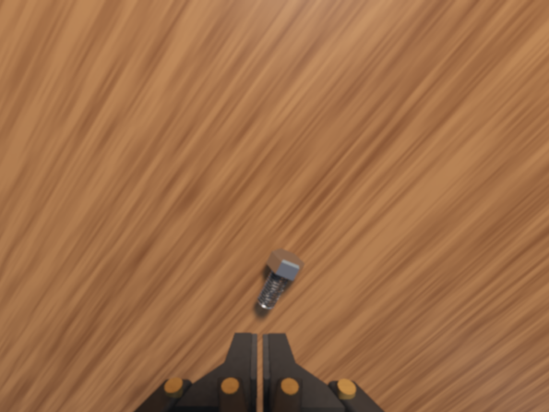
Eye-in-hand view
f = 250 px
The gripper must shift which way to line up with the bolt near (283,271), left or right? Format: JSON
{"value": "right"}
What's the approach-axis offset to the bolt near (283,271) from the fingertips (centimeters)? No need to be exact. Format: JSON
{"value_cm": 5}
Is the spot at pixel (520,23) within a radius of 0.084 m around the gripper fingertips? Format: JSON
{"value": false}
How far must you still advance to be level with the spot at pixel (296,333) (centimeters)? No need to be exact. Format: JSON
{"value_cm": 7}
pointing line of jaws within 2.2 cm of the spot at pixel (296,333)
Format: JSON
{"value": false}
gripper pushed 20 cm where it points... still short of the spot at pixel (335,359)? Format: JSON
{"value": false}
